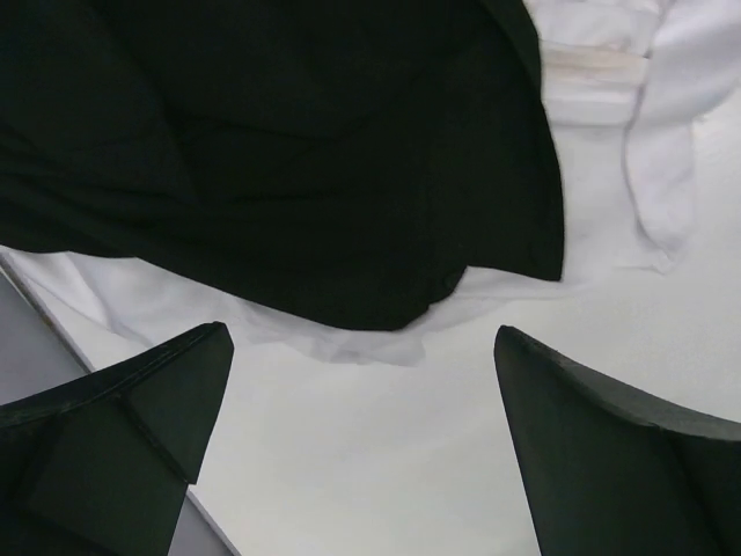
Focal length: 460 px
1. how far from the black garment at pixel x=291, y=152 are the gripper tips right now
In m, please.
0.103
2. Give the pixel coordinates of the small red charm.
no small red charm in this image
